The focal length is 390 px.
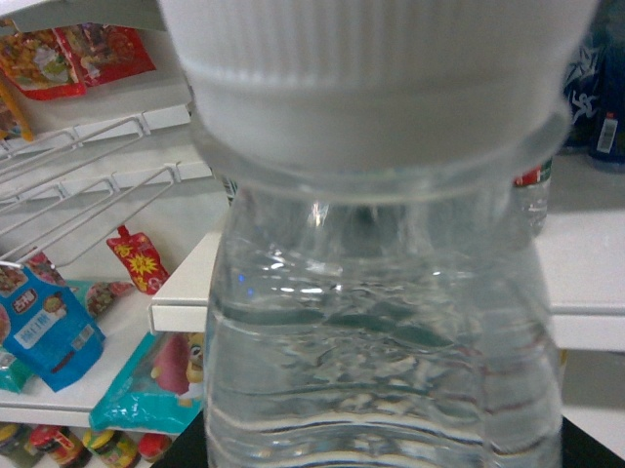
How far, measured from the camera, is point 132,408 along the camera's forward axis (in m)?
0.579

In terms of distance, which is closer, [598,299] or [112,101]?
[598,299]

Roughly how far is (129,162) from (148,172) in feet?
0.174

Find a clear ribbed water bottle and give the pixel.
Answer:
(381, 322)

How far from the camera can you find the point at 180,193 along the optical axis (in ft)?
2.512

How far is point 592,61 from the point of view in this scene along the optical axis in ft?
1.425

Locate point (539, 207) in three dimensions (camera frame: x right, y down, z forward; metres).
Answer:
(0.201, -0.033, 0.355)

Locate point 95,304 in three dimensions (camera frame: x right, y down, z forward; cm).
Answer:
(-47.8, 13.2, 82.9)

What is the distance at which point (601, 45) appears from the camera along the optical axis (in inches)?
16.60

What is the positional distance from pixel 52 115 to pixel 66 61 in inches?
6.34

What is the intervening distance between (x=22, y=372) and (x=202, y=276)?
1.656 feet

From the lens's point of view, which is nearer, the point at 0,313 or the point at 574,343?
the point at 574,343

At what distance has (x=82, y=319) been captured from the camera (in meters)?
0.723

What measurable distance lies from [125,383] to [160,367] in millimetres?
74

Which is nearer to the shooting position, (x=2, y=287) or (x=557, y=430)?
(x=557, y=430)

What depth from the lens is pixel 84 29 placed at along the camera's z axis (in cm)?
54.7

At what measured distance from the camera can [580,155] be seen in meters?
0.491

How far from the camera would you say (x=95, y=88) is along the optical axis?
0.667 meters
